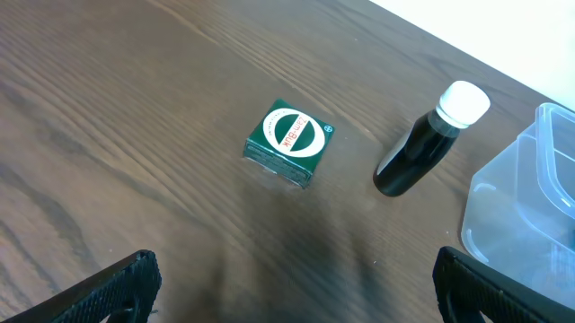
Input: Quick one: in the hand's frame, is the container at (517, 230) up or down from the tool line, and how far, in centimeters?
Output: The up/down offset of the container at (517, 230) from the tool axis, in the gripper's own frame, is 7.2 cm down.
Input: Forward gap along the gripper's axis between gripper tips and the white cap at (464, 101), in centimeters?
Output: 13.0 cm more.
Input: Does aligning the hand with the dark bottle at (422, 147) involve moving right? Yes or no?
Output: yes
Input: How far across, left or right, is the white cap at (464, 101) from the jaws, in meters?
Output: 0.122 m to the right or so.
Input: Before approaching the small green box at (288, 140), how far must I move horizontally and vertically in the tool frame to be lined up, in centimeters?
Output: You'd move 0.1 cm to the left and 2.1 cm down.
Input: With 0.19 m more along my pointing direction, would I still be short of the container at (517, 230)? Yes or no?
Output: no
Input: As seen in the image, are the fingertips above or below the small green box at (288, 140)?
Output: In the image, the fingertips are below the small green box at (288, 140).
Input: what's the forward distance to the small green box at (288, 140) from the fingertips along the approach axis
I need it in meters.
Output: I'd say 0.162 m.
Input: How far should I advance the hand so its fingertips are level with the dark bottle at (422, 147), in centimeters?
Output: 14.2 cm along the approach axis.
